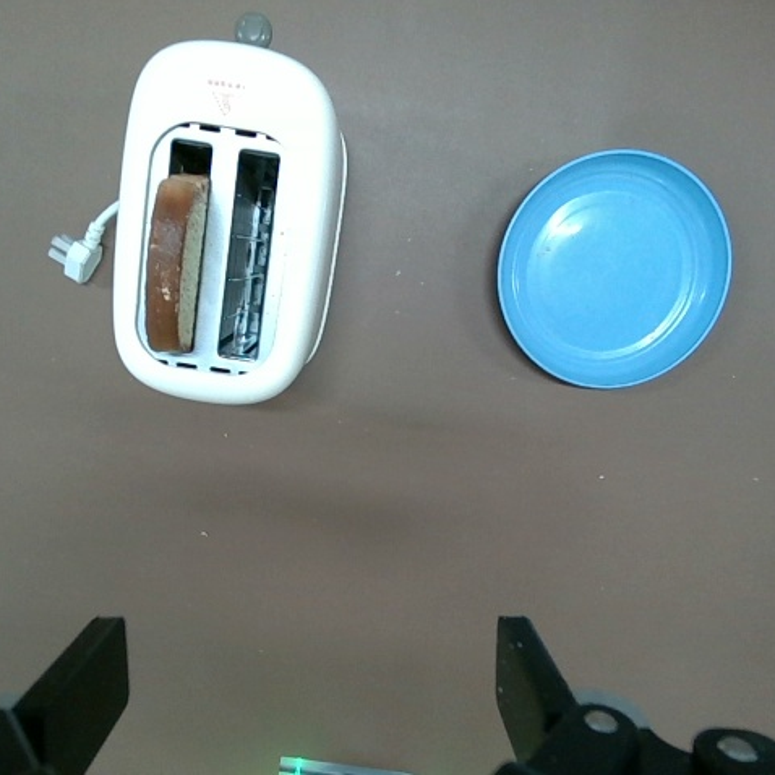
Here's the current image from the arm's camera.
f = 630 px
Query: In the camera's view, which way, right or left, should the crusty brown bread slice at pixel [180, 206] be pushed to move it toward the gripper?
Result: right
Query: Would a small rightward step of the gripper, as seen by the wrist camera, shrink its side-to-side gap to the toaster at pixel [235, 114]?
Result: no
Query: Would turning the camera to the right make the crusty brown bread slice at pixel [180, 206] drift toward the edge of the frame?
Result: yes
